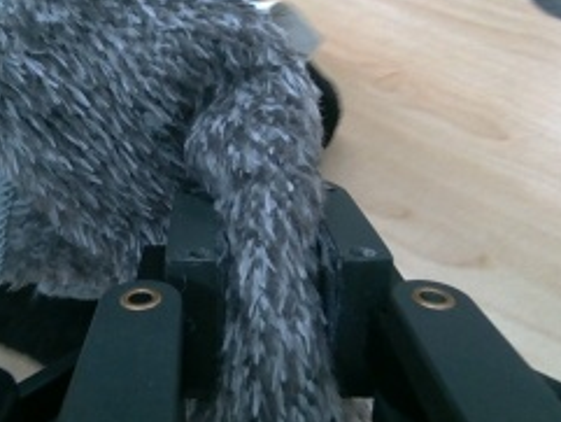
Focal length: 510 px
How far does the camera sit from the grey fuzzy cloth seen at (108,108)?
0.096 meters
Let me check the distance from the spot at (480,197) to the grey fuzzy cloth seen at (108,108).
0.171 meters
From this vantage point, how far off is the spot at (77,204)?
0.103 meters
